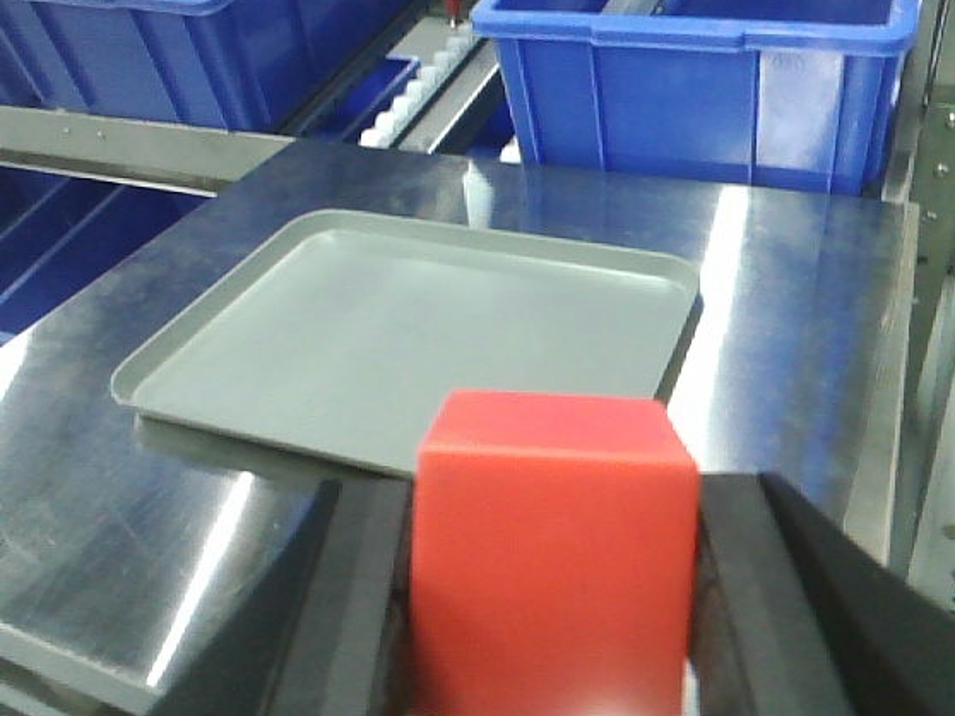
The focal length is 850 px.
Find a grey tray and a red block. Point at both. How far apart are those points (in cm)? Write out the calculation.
Grey tray: pixel (329, 346), depth: about 59.3 cm
Red block: pixel (557, 504), depth: about 10.3 cm
Difference in the image plane: about 15.5 cm
Depth difference = 59.3 - 10.3 = 49.0 cm
Total distance = sqrt(difference in the image plane^2 + depth difference^2) = sqrt(15.5^2 + 49.0^2) = 51.4 cm
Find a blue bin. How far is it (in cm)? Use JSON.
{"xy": [762, 72], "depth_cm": 66.4}
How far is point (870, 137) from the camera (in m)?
0.681
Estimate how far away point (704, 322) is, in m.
0.580
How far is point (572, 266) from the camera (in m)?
0.640
